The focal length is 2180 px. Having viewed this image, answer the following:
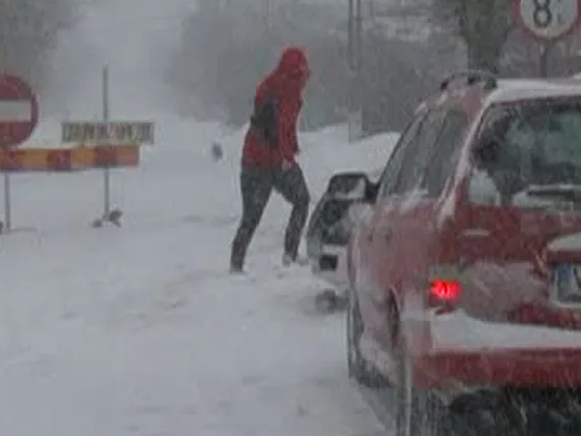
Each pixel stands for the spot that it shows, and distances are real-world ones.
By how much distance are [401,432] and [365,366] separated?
207cm

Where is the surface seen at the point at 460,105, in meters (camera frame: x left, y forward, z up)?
(-0.71, 9.15, 0.47)

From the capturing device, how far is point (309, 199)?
17.6 metres

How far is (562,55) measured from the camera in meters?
38.5

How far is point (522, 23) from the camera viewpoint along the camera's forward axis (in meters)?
20.6

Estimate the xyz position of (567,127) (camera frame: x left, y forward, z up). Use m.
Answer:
(-1.09, 8.54, 0.35)

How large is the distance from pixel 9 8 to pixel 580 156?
64389 millimetres

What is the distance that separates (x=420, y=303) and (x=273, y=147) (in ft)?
30.2

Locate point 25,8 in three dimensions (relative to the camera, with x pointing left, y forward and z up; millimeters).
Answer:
(9238, 76454, 7295)

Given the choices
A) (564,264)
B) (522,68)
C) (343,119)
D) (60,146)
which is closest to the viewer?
(564,264)

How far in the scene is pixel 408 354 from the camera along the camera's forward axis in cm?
842

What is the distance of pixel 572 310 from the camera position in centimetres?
800

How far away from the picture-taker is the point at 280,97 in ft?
57.0

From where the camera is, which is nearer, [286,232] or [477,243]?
[477,243]

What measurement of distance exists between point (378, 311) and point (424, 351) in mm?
1374

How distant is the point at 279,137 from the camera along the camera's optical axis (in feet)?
57.1

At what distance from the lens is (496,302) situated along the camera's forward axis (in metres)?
8.04

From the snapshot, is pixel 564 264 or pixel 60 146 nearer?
pixel 564 264

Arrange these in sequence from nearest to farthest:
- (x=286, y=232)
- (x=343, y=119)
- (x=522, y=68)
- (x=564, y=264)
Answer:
(x=564, y=264) → (x=286, y=232) → (x=522, y=68) → (x=343, y=119)

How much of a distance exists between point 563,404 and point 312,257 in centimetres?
585

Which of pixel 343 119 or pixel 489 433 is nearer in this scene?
pixel 489 433

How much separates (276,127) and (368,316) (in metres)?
7.45

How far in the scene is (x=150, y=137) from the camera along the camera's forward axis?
85.2 ft
